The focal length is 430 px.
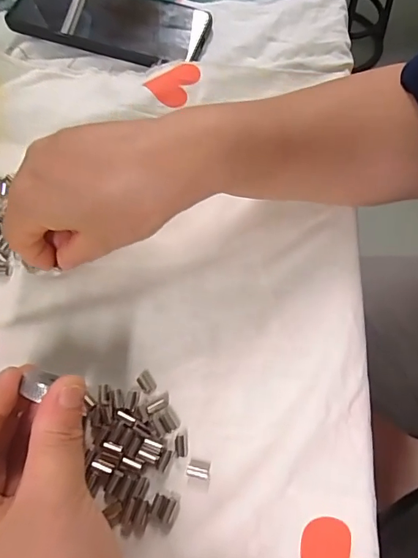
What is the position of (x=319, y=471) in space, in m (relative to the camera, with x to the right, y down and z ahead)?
(0.058, 0.099, 0.224)

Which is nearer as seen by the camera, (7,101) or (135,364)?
(135,364)

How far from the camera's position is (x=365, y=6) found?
146.8 cm

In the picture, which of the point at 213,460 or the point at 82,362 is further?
the point at 82,362

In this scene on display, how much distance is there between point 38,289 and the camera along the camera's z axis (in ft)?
0.924

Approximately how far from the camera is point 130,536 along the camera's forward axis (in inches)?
8.77

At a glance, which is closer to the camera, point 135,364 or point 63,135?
point 63,135

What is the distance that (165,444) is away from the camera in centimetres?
23.7

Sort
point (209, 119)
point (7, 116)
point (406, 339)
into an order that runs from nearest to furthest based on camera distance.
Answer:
1. point (209, 119)
2. point (7, 116)
3. point (406, 339)

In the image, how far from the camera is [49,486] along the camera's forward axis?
0.594 feet

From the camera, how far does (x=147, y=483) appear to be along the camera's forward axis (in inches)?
9.05

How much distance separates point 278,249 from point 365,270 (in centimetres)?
18.6

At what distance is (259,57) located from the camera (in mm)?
366

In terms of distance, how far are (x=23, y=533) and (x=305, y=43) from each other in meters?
0.393

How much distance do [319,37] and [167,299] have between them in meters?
0.279

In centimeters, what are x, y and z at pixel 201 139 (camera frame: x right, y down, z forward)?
(-0.3, -7.2, 22.1)

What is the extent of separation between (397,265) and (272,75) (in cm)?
22.8

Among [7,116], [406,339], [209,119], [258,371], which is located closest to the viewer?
[209,119]

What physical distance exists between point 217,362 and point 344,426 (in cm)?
7.8

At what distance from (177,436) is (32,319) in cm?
11.0

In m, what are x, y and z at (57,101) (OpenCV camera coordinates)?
(-0.116, -0.138, 0.345)

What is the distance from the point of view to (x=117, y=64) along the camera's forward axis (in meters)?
0.368

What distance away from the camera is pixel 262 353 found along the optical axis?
0.254 meters
